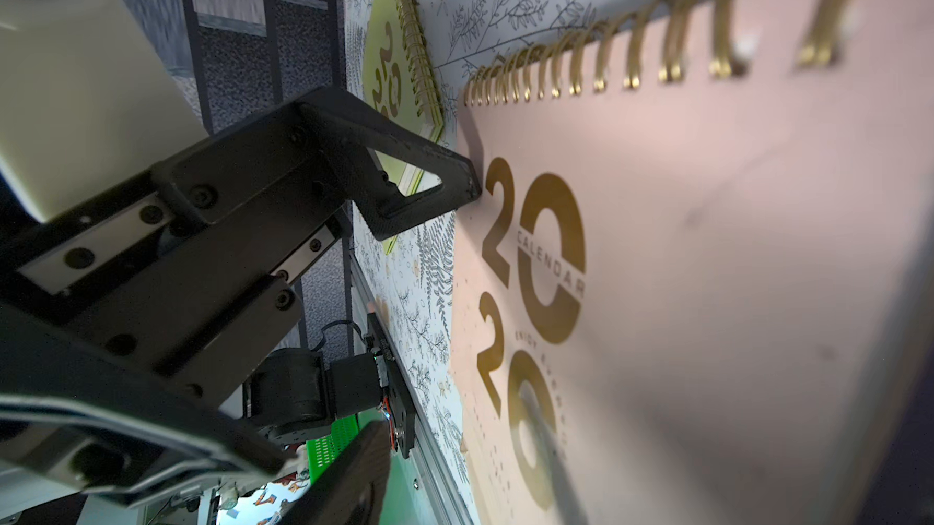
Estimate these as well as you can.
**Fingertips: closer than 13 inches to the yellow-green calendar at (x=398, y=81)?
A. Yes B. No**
A

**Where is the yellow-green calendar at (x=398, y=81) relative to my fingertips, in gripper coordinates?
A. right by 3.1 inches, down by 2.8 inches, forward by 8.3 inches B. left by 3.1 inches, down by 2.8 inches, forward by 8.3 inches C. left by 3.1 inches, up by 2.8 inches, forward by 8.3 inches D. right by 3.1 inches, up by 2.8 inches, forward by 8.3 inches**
C

